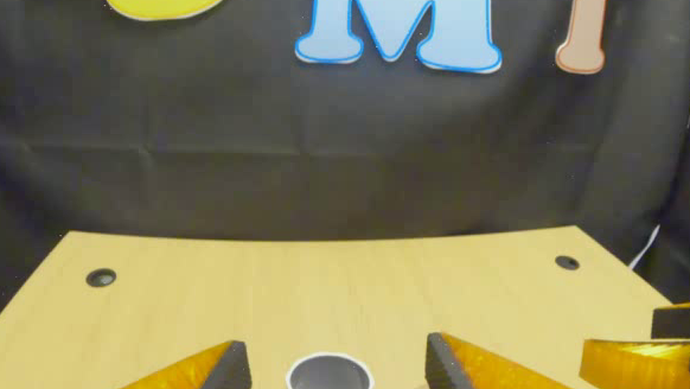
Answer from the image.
- Does the gap between the lens and point [508, 211] exceed 77 inches?
- no
- For this image, determine the depth of point [7, 191]. (in inches)
- 26.7 inches or so.
- From where this photo was taken, how far away is point [332, 127] (inches)?
- Looks like 26.9 inches.
- What depth would a depth sensor at the camera report for point [174, 230] (inches)?
- I'd say 29.8 inches.
- At what distance from the camera does point [204, 129] appear (inches)?
- 26.5 inches from the camera.
- Depth estimate for point [64, 101], please. (in inches)
- 24.4 inches, roughly.
- How much distance separates the camera from point [549, 152] (inches)?
- Around 28.5 inches.
- Please give distance of point [7, 191] from point [508, 211]. (in inches)
- That's roughly 48.6 inches.
